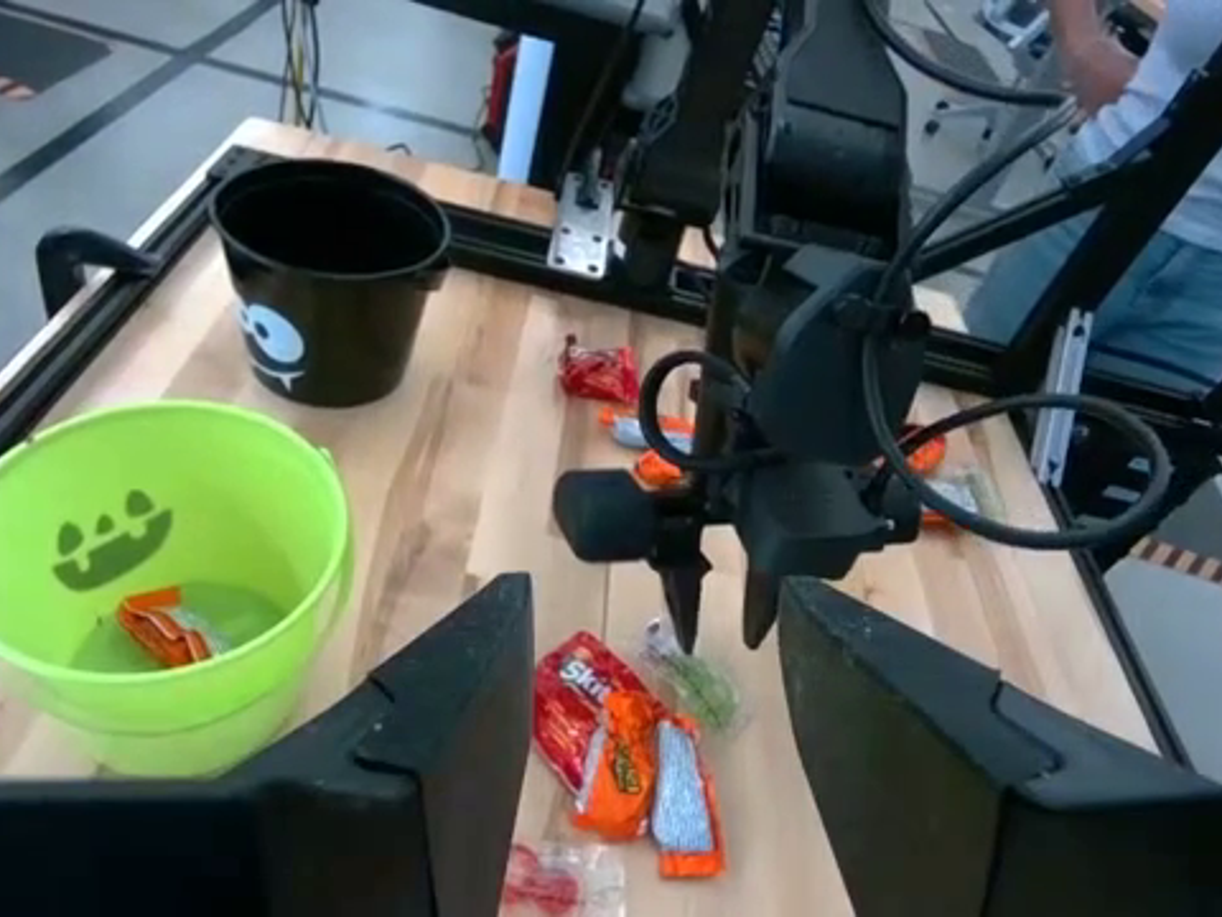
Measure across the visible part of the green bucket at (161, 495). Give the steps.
Real size ≈ 15.0 cm
Opposite edges: (44, 710), (274, 420)
Apparent size = √((274 − 44)² + (710 − 420)²) = 370 px
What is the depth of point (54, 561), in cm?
37.5
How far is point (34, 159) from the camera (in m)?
2.142
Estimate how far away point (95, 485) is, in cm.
37.9
